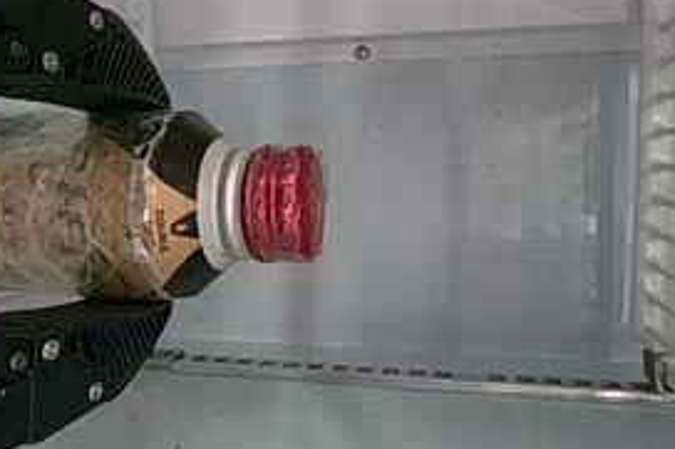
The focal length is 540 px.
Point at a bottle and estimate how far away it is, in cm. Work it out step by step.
Position in the image: (93, 207)
Edge pixels: (114, 117), (114, 298)
Size in pixels = 298 - 117 = 181 px
True size ≈ 5.9 cm
Depth = focal length * true size / size in pixels = 540 * 5.9 / 181 = 17.6 cm
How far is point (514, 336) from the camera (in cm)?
31.1
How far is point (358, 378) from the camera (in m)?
0.29
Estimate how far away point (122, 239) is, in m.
0.16
